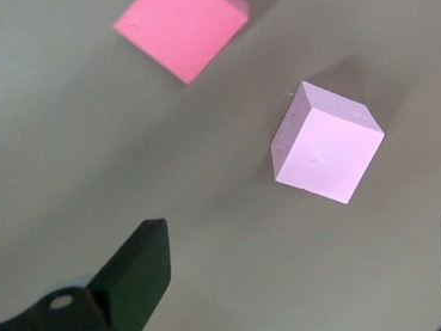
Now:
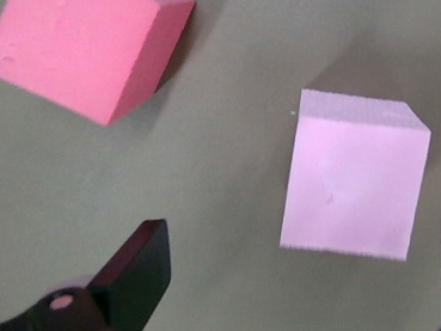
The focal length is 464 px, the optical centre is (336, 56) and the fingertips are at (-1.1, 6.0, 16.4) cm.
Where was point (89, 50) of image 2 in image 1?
[191, 35]
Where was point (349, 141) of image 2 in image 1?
[333, 128]
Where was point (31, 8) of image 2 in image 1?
out of view
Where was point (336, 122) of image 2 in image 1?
[331, 115]
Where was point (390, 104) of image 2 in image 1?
[357, 106]
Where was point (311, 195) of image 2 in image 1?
[304, 155]
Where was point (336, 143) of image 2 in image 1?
[325, 127]
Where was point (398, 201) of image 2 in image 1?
[352, 170]
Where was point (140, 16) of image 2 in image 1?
[232, 22]
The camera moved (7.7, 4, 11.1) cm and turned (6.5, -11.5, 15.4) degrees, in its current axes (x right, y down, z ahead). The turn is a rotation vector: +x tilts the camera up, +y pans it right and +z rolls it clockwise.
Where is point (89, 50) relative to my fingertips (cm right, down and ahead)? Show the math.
Same point in image 1: (191, 35)
Lens distortion: small
With the camera's turn undone = (191, 35) rotated by (-6.5, 11.5, -15.4) degrees = (294, 113)
Shift in x = 294 - 89 = 205 px
Pixels from centre = 294 - 336 = -42 px
Depth = (focal length * move right - pixels from centre * move ahead) / shift = (464 * 7.7 - (-42) * 11.1) / 205 = (3572.8 - (-466.2)) / 205 = 4039 / 205 = 19.7 cm
Right of the camera = (x - centre x) * depth / focal length = (89 - 336) * 19.7 / 464 = -10.5 cm
Down from the camera = (y - centre y) * depth / focal length = (50 - 56) * 19.7 / 464 = -0.3 cm
Offset = (right, down, depth) - fingertips = (-10.5, -0.3, 19.7) - (-1.1, 6.0, 16.4) = (-9.4, -6.3, 3.3) cm
Would closing now pinch that exact spot? no
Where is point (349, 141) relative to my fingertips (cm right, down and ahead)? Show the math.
Same point in image 1: (333, 128)
Lens distortion: small
With the camera's turn undone = (333, 128) rotated by (-6.5, 11.5, -15.4) degrees = (455, 170)
Shift in x = 455 - 349 = 106 px
Pixels from centre = 455 - 336 = 119 px
Depth = (focal length * move right - pixels from centre * move ahead) / shift = (464 * 7.7 - 119 * 11.1) / 106 = (3572.8 - 1320.9) / 106 = 2251.9 / 106 = 21.2 cm
Right of the camera = (x - centre x) * depth / focal length = (349 - 336) * 21.2 / 464 = 0.6 cm
Down from the camera = (y - centre y) * depth / focal length = (141 - 56) * 21.2 / 464 = 3.9 cm
Offset = (right, down, depth) - fingertips = (0.6, 3.9, 21.2) - (-1.1, 6.0, 16.4) = (1.7, -2.1, 4.8) cm
Would closing now pinch that exact spot? no
